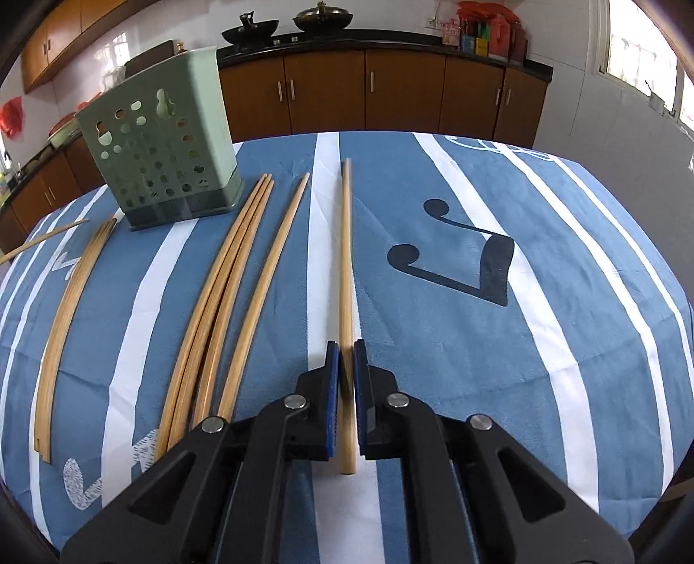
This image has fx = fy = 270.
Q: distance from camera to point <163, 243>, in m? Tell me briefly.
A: Depth: 0.191 m.
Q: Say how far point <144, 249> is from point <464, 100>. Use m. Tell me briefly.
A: Just about 1.554 m.
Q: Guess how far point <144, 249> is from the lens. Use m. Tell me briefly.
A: 0.188 m, roughly.
